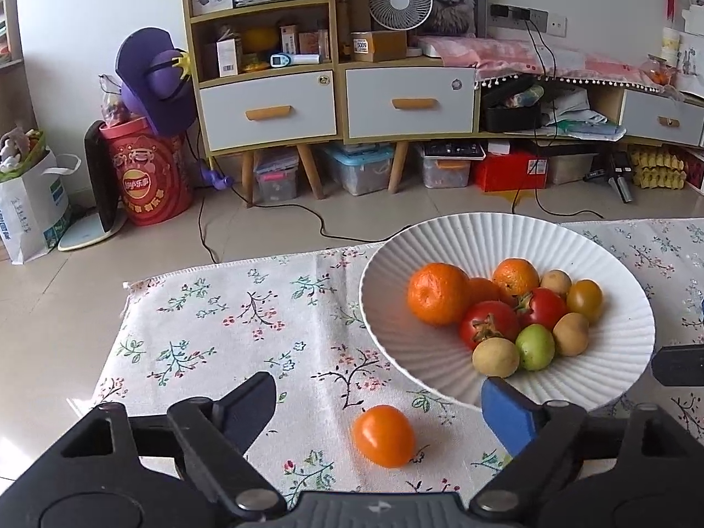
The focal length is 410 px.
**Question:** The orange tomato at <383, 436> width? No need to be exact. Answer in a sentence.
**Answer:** The width of the orange tomato at <383, 436> is 32 mm.

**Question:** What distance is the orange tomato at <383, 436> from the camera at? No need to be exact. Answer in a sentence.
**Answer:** From where the picture was taken, the orange tomato at <383, 436> is about 203 mm away.

